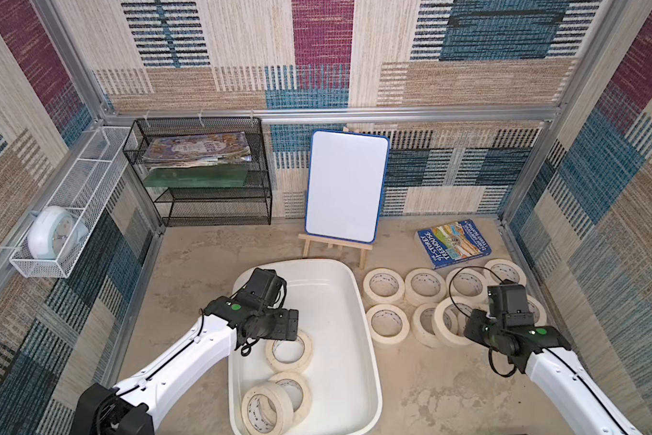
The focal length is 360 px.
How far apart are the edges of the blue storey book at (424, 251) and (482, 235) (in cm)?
20.1
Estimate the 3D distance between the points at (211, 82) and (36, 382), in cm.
76.7
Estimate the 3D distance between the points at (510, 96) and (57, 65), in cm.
110.0
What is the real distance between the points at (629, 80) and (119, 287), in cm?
134.2
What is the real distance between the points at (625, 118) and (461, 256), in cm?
49.4
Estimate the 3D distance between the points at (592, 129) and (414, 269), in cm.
54.7
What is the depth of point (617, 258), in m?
0.816
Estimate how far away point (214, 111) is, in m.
0.961
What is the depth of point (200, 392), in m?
0.879
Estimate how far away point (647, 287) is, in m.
0.743
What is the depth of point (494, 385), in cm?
87.9
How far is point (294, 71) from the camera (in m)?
0.891
